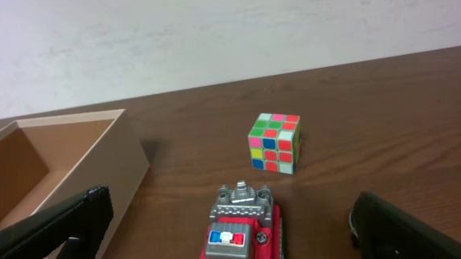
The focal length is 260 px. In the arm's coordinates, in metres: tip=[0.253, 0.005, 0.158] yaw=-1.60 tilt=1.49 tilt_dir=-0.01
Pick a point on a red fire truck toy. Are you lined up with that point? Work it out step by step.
Red fire truck toy: pixel (245, 227)
Going straight down, the gripper lands: below the picture
Gap right in the picture ≈ -0.009 m
Gap up in the picture ≈ 0.056 m
Picture right, in the arm's axes = (cos(yaw), sin(yaw)) = (cos(-1.60), sin(-1.60)) = (-0.029, -1.000)
Picture up, in the arm's axes = (-sin(yaw), cos(yaw)) = (1.000, -0.029)
Move = gap right × picture right + gap up × picture up = -0.009 × (-0.029, -1.000) + 0.056 × (1.000, -0.029) = (0.056, 0.007) m
Target = tip + move = (0.253, 0.005) + (0.056, 0.007) = (0.309, 0.012) m
Length of the move = √(0.056² + 0.007²) = 0.056 m
Lined up (within 0.02 m)? 0.056 ≥ 0.02, so no
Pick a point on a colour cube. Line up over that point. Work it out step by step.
Colour cube: pixel (275, 143)
Going straight down, the gripper lands: below the picture
Gap right in the picture ≈ 0.026 m
Gap up in the picture ≈ 0.190 m
Picture right, in the arm's axes = (cos(yaw), sin(yaw)) = (cos(-1.60), sin(-1.60)) = (-0.029, -1.000)
Picture up, in the arm's axes = (-sin(yaw), cos(yaw)) = (1.000, -0.029)
Move = gap right × picture right + gap up × picture up = 0.026 × (-0.029, -1.000) + 0.190 × (1.000, -0.029) = (0.189, -0.032) m
Target = tip + move = (0.253, 0.005) + (0.189, -0.032) = (0.442, -0.027) m
Length of the move = √(0.189² + (-0.032)²) = 0.192 m
Lined up before moving (within 0.02 m)? 0.192 ≥ 0.02, so no
